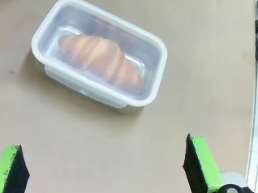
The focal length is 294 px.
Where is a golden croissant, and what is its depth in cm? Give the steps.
Location: (100, 57)
Edge pixels: (62, 36), (142, 79)
Size in the image = sqrt((142 - 62)^2 + (79 - 36)^2) = 91 px
Physical size ≈ 14.6 cm
Distance from the camera = focal length * physical size / size in the image = 294 * 14.6 / 91 = 47.2 cm
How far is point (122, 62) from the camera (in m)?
0.46
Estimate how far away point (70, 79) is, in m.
0.41
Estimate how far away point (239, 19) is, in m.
0.68
